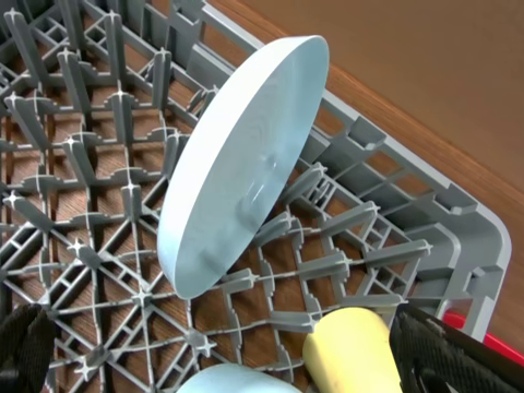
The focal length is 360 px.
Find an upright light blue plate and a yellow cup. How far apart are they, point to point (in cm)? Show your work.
Upright light blue plate: pixel (243, 164), depth ≈ 27.8 cm
Yellow cup: pixel (359, 349), depth ≈ 24.7 cm
Difference in the image plane ≈ 15.5 cm
Depth difference = 27.8 - 24.7 = 3.1 cm
Distance = sqrt(difference in the image plane^2 + depth difference^2) = sqrt(15.5^2 + 3.1^2) = 15.8 cm
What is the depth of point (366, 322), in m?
0.27
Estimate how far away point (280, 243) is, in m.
0.35
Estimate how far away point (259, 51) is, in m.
0.17
